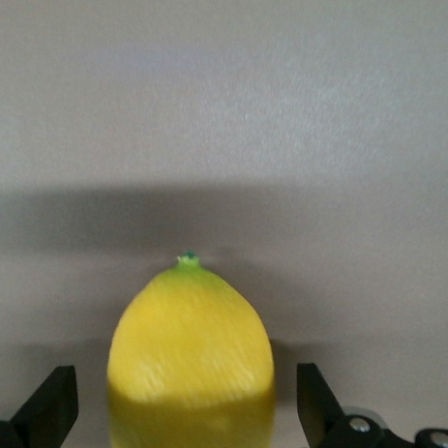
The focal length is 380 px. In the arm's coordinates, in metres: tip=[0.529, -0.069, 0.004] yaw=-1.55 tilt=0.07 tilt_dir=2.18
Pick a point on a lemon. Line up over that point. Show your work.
Lemon: at (192, 368)
Where the gripper would land: (187, 370)
Gap right in the image: about 0.006 m
Gap up in the image: about 0.024 m
Image right, in the arm's axes = (cos(yaw), sin(yaw)) = (cos(-1.55), sin(-1.55)) = (0.021, -1.000)
Image up, in the arm's axes = (-sin(yaw), cos(yaw)) = (1.000, 0.021)
Move = gap right * image right + gap up * image up = 0.006 * (0.021, -1.000) + 0.024 * (1.000, 0.021) = (0.024, -0.005) m
Goal = tip + move = (0.529, -0.069) + (0.024, -0.005) = (0.553, -0.074) m
Distance to move = sqrt(0.024^2 + (-0.005)^2) = 0.025 m
Lined up already (within 0.02 m)? 0.025 >= 0.02, so no
